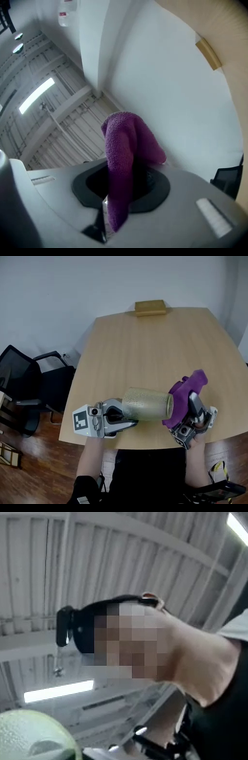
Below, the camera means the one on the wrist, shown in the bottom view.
Question: please estimate depth for the spot at pixel (x=163, y=579)
In metres, please. Reply in plain English.
Answer: Approximately 2.88 metres.

Question: Estimate how far from the lens the spot at pixel (x=31, y=537) is. In metres, please. Reply in plain English.
Answer: Looks like 1.39 metres.

Question: What depth would a depth sensor at the camera report for the spot at pixel (x=38, y=688)? In metres, please. Reply in plain English.
Answer: That's 2.55 metres.

Question: Checking: how far is the spot at pixel (x=92, y=572) from my camera right now? In metres, please. Reply in plain English.
Answer: 2.05 metres from the camera.

Question: How much distance separates the camera from the spot at pixel (x=109, y=722)? In metres, please. Reply in plain English.
Answer: 4.24 metres or so.

Question: Need depth of the spot at pixel (x=83, y=539) from the camera. In metres, please. Reply in plain English.
Answer: The camera is 1.75 metres from the spot at pixel (x=83, y=539).

Question: Roughly how far is the spot at pixel (x=31, y=537) from the spot at pixel (x=92, y=572) in the actual scene? In metres, please. Reply in plain English.
Answer: Just about 0.86 metres.

Question: What is the true 3D distance from the spot at pixel (x=38, y=688) to the spot at pixel (x=83, y=539)? In metres, please. Reply in plain English.
Answer: I get 2.54 metres.

